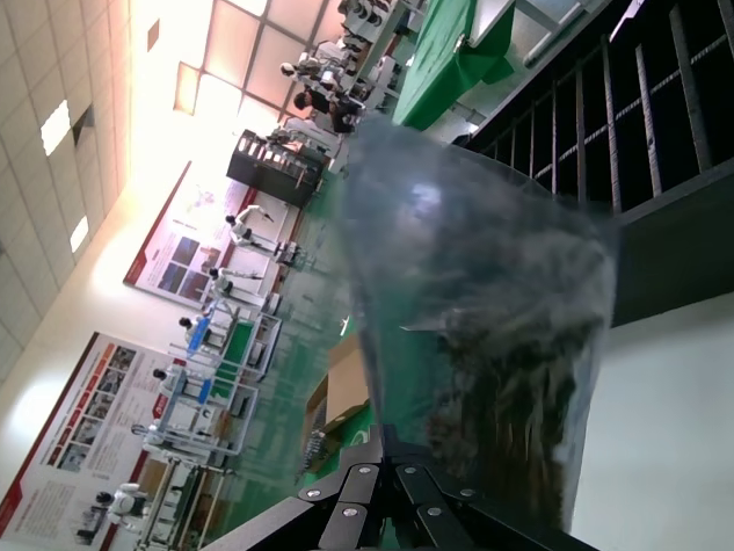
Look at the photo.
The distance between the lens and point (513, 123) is 0.60 m.
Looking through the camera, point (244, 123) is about 8.25 m away.
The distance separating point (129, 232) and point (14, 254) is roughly 2.36 m.
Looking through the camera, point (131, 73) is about 6.39 m away.
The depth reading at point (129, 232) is 7.62 m.
